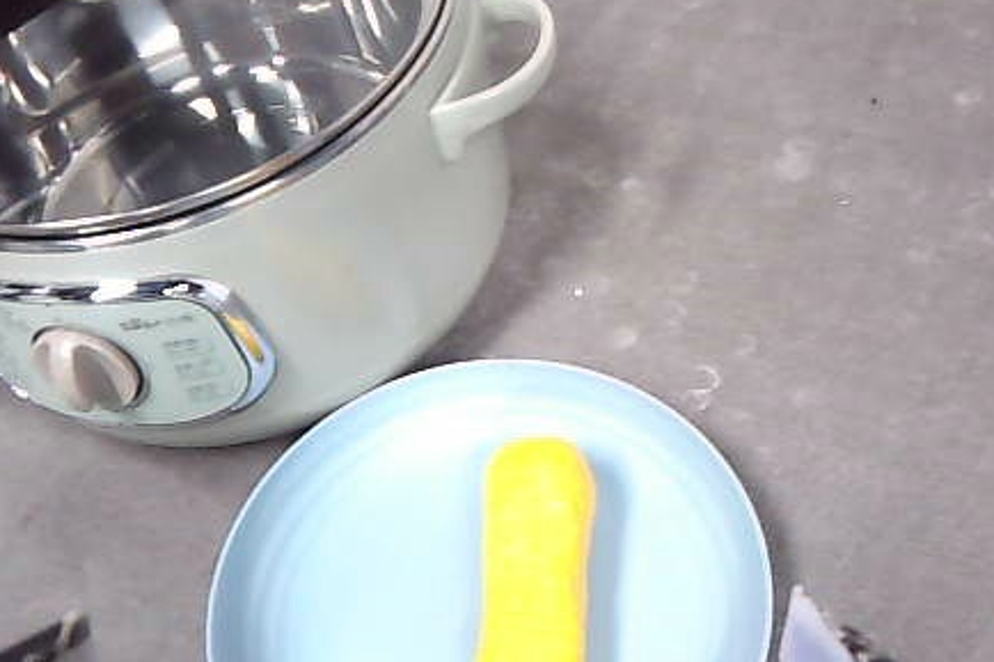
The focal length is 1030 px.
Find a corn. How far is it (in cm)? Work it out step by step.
Position in the image: (534, 615)
Edge pixels: (482, 622), (585, 628)
Size in pixels = √((585 − 482)² + (628 − 622)²) = 103 px
Actual size ≈ 3.4 cm
Distance = focal length × actual size ÷ size in pixels = 1030 × 3.4 ÷ 103 = 34.0 cm
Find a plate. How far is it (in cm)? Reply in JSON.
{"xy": [298, 656], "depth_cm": 37.8}
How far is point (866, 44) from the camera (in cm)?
51.6
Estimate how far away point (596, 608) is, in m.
0.37
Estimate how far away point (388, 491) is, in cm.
41.2
